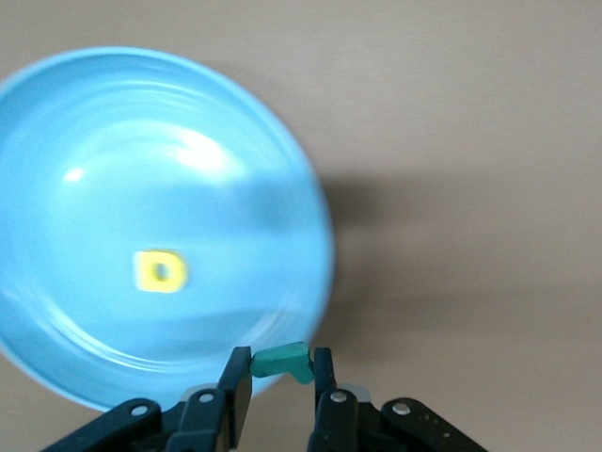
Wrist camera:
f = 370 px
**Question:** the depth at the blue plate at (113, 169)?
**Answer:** 19.5 centimeters

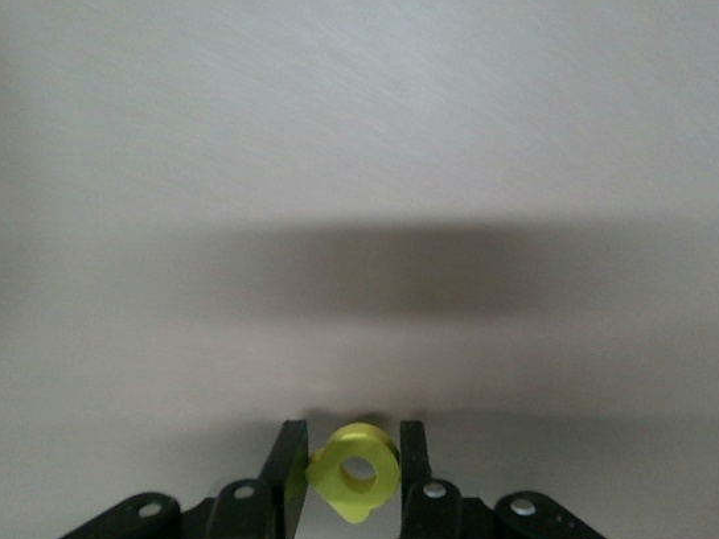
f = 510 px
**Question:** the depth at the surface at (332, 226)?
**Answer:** 15.9 centimeters

